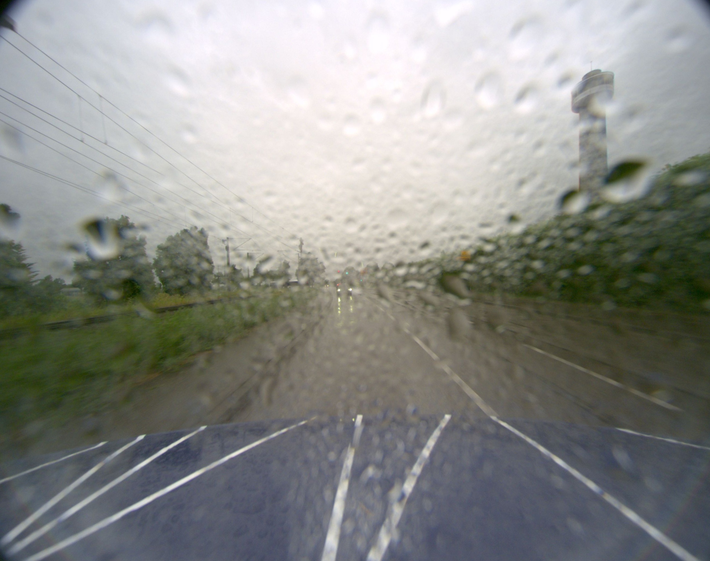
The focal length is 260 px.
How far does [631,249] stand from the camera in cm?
814

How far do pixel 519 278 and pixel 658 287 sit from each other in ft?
24.4

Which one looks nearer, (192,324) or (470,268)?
(192,324)

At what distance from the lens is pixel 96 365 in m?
3.47

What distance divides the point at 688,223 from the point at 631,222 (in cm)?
172

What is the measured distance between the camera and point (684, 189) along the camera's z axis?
265 inches

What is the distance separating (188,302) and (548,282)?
82.6 ft

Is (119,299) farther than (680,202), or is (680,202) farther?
(119,299)

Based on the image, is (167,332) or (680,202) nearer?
(167,332)

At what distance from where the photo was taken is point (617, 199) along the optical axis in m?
9.39

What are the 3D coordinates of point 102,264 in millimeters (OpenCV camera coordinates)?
(-20168, -1236, 21407)

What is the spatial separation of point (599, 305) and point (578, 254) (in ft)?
7.07

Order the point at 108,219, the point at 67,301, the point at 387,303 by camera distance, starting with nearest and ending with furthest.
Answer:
1. the point at 387,303
2. the point at 108,219
3. the point at 67,301

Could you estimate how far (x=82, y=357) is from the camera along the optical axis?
11.6 feet

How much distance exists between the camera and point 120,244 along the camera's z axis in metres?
21.7

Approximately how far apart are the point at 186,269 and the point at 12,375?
32824 millimetres

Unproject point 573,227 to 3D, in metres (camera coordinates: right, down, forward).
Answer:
(8.65, -2.07, 10.16)

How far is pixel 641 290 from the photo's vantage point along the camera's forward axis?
8281 mm

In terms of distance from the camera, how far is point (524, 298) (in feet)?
47.6

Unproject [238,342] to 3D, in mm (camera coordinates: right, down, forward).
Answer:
(-3039, 1625, 6892)

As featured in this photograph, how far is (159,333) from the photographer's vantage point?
5853 mm

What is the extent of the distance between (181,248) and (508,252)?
114ft

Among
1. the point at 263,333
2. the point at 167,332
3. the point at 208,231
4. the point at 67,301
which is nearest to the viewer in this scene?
the point at 167,332
